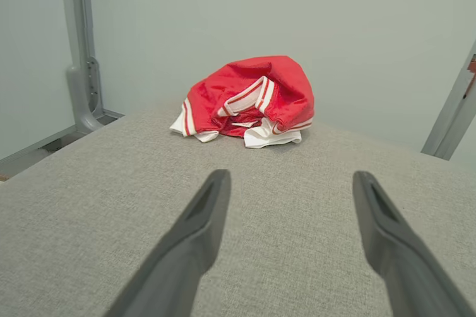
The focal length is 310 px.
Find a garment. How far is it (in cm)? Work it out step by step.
Location: (252, 102)
Opposite edges: (181, 110), (313, 97)
Size in the image = √((313 − 181)² + (110 − 97)²) = 133 px
Actual size ≈ 17.4 cm
Depth = focal length × actual size ÷ size in the image = 310 × 17.4 ÷ 133 = 40.6 cm
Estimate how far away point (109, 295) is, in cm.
20.2
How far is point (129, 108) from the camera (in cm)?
96.8
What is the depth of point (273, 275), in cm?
23.4
